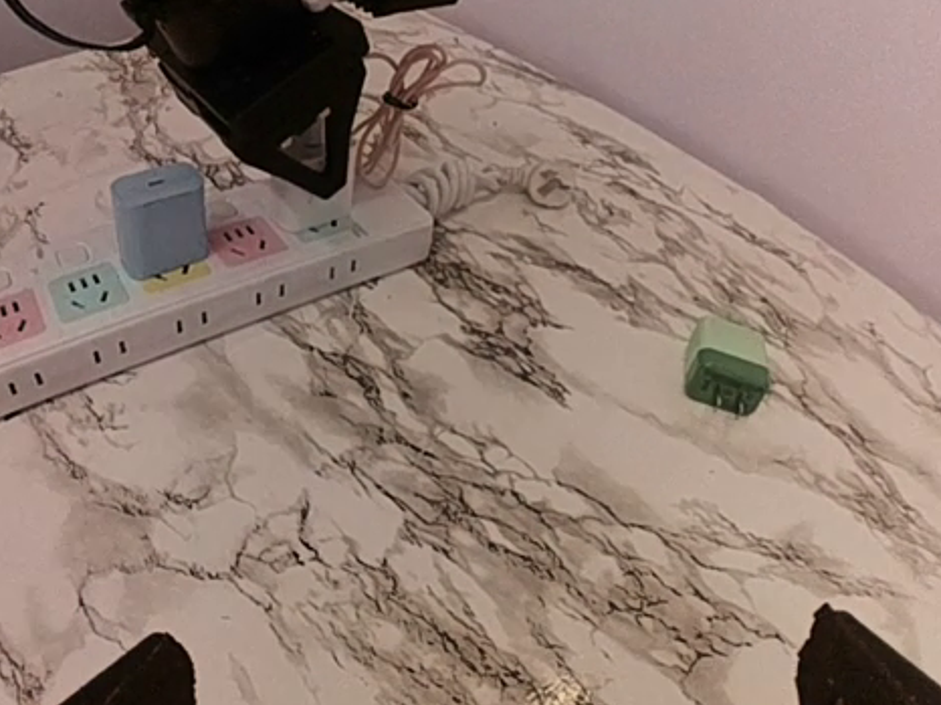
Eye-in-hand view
**Suppose a detector swapped the horizontal pixel positions of the strip and the green plug at (725,362), with x growing rightward. Would the x-value it gives the strip be too large or too small?**
Too large.

**Suppose wrapping paper unrolled sideways across the frame reached the green plug at (725,362) first and the strip second. Which edge, left or right, did it start at?**
Right.

**Suppose you tipped the photo onto its side so its top edge faced right. Which of the blue plug at (160,223) or the green plug at (725,362) would sit nearer the right edge?**
The blue plug.

**If the gripper moved left, as seen from its wrist camera, would that carry it toward the blue plug at (160,223)?**
Yes.

